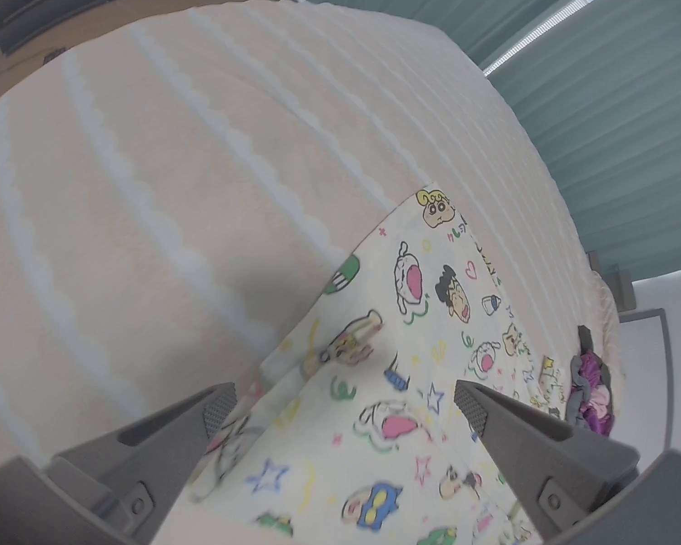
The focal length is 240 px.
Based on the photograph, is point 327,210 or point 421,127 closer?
point 327,210

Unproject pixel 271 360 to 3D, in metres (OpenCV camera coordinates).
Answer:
(-0.040, 0.051, 0.129)

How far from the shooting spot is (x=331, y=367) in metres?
0.141

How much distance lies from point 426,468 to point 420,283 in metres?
0.158

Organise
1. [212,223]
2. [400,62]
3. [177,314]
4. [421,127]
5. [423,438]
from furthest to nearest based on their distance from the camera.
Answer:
[400,62], [421,127], [423,438], [212,223], [177,314]

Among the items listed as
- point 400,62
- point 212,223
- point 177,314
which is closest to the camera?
point 177,314

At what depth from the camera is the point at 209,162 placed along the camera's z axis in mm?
138

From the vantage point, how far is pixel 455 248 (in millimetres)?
231

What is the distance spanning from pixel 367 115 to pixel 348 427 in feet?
0.930

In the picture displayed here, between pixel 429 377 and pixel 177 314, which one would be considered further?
pixel 429 377

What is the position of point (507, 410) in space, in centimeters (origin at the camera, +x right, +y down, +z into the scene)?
(5.2, 4.3, 5.7)

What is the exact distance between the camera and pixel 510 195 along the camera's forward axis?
0.376 metres

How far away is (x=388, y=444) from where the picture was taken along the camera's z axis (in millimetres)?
142

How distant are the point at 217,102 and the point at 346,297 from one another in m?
0.184

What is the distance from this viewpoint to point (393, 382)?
0.523ft

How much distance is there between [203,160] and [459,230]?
250 millimetres

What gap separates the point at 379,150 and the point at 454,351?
207 millimetres

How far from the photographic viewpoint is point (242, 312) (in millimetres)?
130

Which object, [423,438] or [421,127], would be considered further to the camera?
[421,127]

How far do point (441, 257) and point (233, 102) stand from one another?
9.05 inches

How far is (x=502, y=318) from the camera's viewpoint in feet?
0.829

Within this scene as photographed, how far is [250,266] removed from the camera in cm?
13.8

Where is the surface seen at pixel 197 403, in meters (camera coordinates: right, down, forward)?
(-0.049, 0.044, 0.067)
